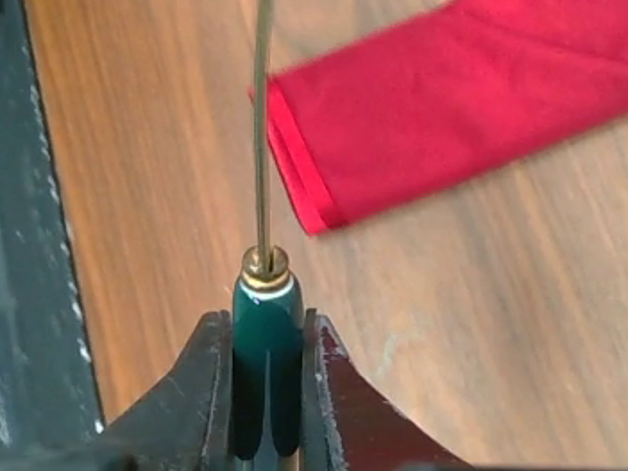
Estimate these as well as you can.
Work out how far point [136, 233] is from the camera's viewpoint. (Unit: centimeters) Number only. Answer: 37.8
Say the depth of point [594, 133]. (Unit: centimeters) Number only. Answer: 30.7
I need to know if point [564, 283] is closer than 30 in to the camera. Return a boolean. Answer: true
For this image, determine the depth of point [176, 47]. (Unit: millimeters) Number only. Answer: 378
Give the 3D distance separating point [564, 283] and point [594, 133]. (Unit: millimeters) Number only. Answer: 66
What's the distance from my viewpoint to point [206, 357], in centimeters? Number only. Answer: 11.5
